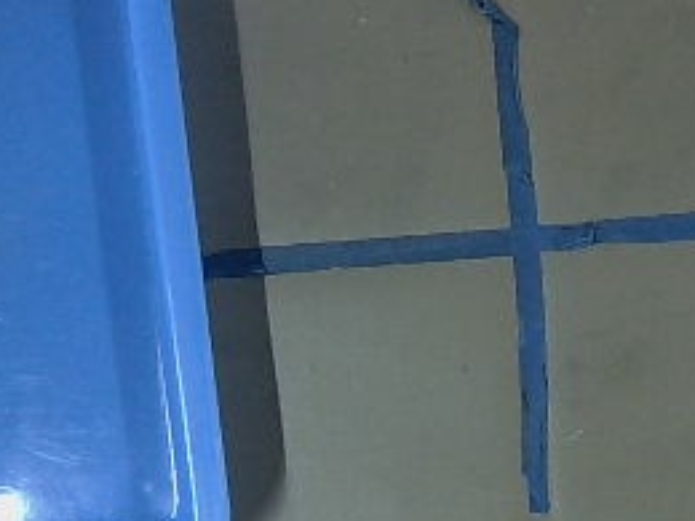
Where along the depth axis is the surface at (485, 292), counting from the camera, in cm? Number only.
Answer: 44.9
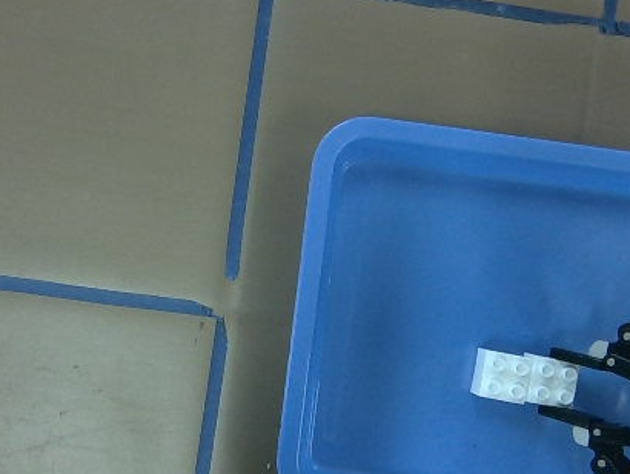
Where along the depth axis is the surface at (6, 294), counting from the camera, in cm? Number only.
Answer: 46.6
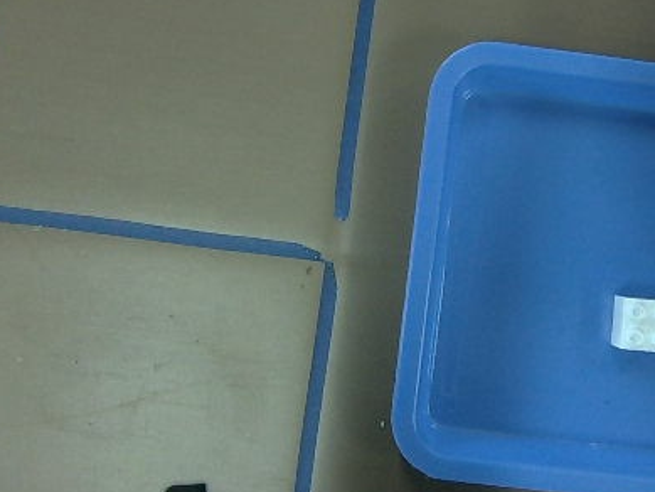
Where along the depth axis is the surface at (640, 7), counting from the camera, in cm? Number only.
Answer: 46.8
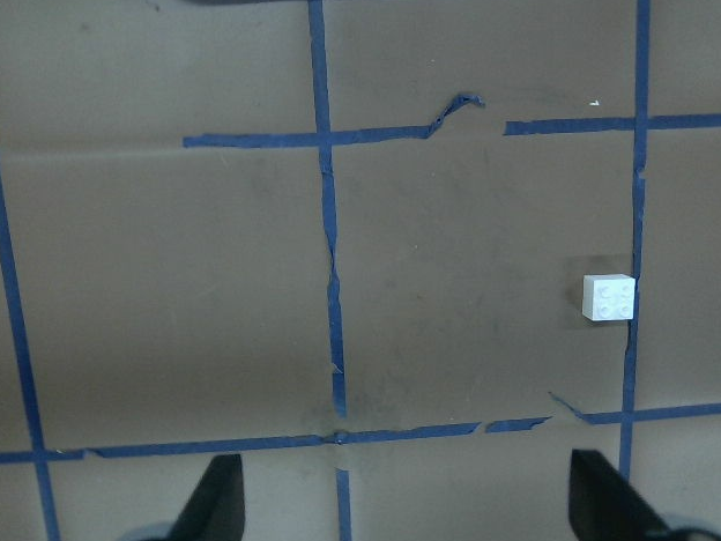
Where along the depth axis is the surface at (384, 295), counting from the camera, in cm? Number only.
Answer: 41.6
